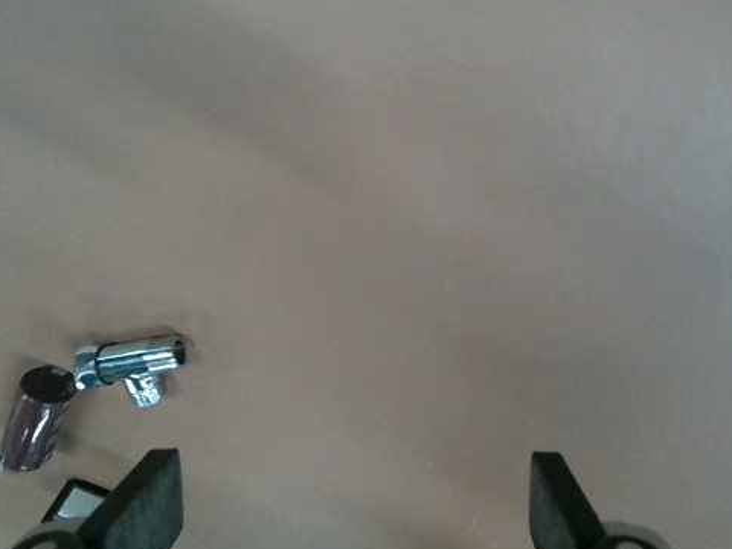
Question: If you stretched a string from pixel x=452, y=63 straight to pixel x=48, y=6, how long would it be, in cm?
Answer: 18.6

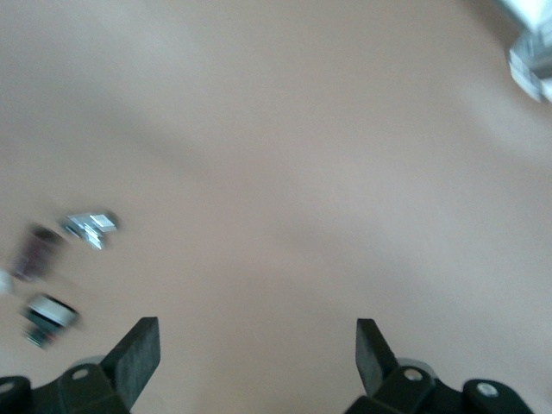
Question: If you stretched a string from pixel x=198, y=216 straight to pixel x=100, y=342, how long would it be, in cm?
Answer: 22.4

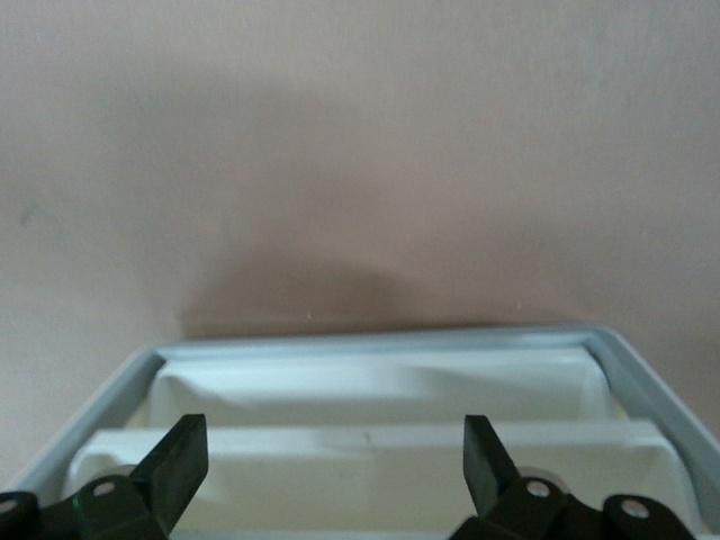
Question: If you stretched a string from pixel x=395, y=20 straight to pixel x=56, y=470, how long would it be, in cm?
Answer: 24.9

